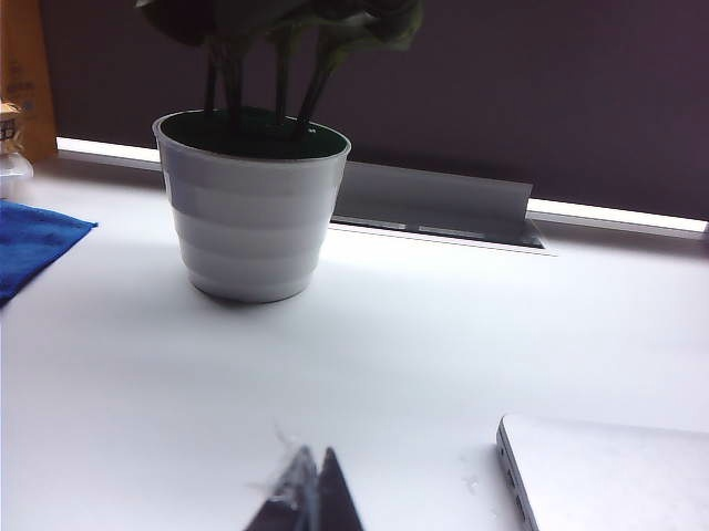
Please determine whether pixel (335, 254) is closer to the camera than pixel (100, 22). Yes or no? yes
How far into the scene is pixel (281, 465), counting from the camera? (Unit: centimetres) 29
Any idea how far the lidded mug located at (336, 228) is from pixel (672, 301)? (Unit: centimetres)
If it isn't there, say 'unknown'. unknown
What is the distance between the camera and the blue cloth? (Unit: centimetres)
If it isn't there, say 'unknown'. 48
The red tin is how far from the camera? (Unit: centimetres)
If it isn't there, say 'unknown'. unknown
